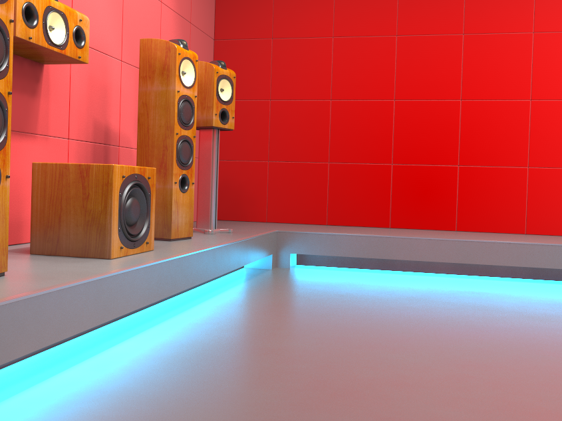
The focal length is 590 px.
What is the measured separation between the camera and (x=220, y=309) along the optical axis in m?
2.59

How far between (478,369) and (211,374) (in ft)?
2.68

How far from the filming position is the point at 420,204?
4.53 metres

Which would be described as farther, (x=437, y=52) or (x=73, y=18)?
(x=437, y=52)

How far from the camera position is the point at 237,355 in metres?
1.90

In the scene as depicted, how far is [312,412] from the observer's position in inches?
56.8

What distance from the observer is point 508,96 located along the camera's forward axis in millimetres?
4344

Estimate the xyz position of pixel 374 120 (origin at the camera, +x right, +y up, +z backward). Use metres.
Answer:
(0.73, 0.71, -4.59)

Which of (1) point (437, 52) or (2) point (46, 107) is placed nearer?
(2) point (46, 107)

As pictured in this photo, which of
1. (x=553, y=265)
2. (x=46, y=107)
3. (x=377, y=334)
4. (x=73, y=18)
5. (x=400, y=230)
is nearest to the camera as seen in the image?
(x=377, y=334)

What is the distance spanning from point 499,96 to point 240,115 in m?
2.03

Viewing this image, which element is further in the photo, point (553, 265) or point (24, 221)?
point (553, 265)

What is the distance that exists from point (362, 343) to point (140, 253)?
985mm

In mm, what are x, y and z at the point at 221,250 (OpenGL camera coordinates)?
(-293, -194, -2909)

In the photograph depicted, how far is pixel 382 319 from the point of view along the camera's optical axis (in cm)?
248

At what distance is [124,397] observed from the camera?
151 centimetres

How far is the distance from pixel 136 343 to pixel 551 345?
1.48 m

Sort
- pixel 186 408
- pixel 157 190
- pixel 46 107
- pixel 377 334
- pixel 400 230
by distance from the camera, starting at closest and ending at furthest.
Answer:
pixel 186 408, pixel 377 334, pixel 46 107, pixel 157 190, pixel 400 230

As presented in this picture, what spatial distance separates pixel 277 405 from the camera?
1481 mm

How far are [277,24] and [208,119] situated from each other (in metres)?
1.61

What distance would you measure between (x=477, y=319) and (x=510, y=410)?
109cm

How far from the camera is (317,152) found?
471cm

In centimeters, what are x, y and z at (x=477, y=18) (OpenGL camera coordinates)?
(148, 145, -438)
